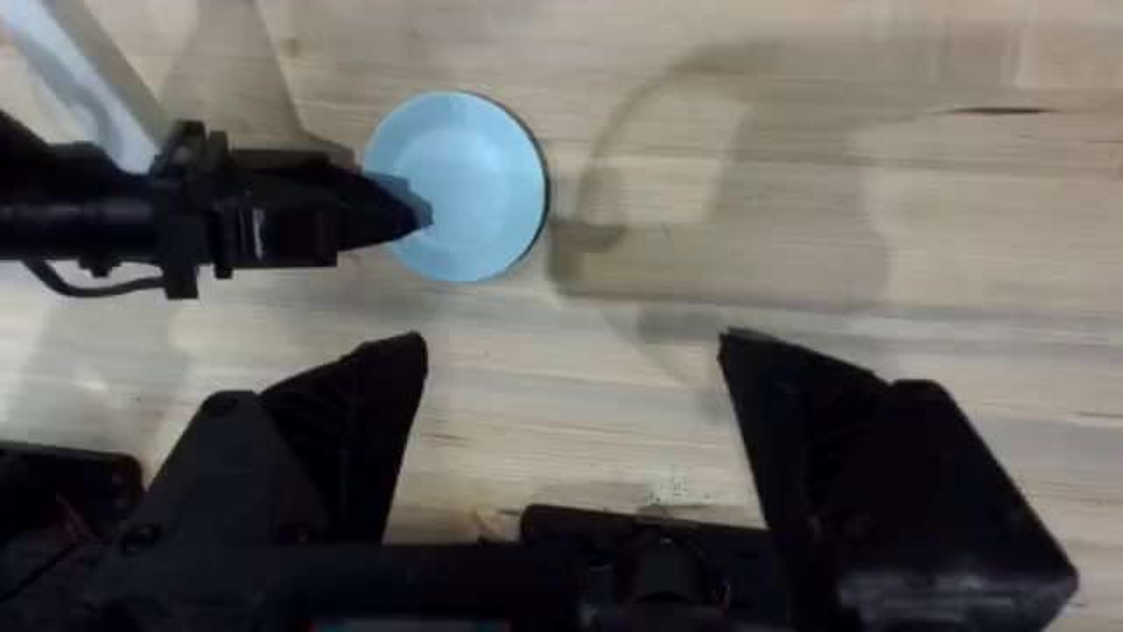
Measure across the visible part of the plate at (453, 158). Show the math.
True span ≈ 11.3 cm
Edges: (431, 94), (489, 276)
Span in pixels = √((489 - 431)² + (276 - 94)²) = 191 px
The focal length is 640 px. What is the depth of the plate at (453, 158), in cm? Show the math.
Depth = focal length × true span / span in pixels = 640 × 11.3 / 191 = 37.9 cm
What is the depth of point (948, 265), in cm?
37.1
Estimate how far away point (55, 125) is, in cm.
42.1
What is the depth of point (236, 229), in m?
0.308
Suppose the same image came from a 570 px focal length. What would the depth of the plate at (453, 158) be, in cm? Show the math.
Depth = focal length × true span / span in pixels = 570 × 11.3 / 191 = 33.7 cm
